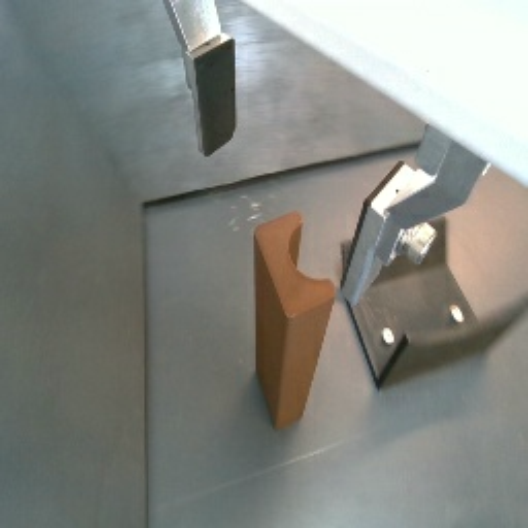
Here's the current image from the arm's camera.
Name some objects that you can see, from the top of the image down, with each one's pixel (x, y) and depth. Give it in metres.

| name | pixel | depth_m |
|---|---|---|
| brown wooden block | [291, 308] | 0.161 |
| black metal bracket | [413, 318] | 0.322 |

